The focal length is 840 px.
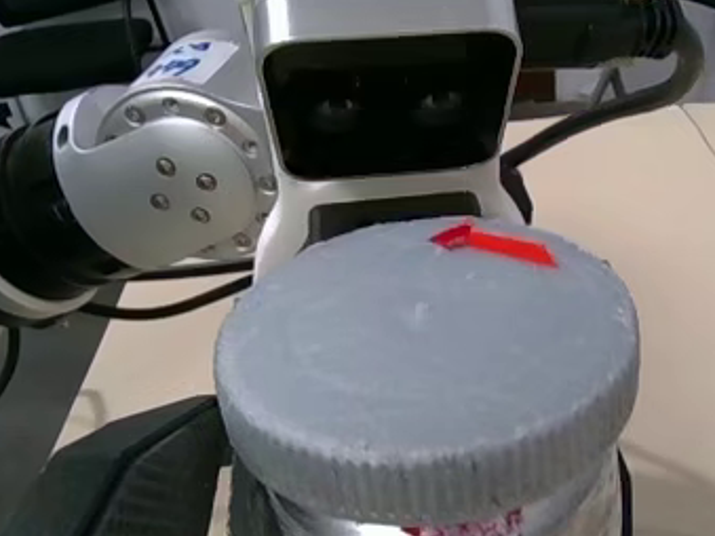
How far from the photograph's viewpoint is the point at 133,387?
0.450 meters

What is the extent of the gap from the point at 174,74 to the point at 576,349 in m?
0.198

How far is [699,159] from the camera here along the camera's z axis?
23.15 inches

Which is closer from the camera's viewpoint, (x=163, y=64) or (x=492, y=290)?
(x=492, y=290)

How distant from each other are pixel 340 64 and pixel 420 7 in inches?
0.60

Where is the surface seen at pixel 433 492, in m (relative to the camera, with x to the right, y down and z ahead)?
(0.007, 0.020, 0.071)

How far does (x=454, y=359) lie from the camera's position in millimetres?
80

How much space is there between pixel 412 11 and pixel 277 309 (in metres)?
0.061

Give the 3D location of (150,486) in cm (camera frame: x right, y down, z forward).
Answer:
(-1.8, 2.0, 7.5)

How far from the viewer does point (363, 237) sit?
0.105 metres

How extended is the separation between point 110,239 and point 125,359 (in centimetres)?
21.7

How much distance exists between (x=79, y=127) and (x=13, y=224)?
3.9cm

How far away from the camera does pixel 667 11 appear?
166mm

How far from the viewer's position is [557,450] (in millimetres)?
72

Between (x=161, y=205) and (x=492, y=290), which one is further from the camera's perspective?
(x=161, y=205)

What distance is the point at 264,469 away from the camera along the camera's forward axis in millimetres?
80

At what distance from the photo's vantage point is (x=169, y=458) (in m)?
0.079

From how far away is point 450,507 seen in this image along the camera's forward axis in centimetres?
7.1

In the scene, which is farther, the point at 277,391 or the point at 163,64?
the point at 163,64

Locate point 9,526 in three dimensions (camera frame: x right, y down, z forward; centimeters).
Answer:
(-2.8, 2.1, 6.9)

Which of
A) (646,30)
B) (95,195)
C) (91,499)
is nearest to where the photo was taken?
(91,499)

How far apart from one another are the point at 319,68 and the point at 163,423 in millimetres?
72

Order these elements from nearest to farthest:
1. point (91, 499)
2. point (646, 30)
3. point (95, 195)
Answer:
point (91, 499), point (646, 30), point (95, 195)
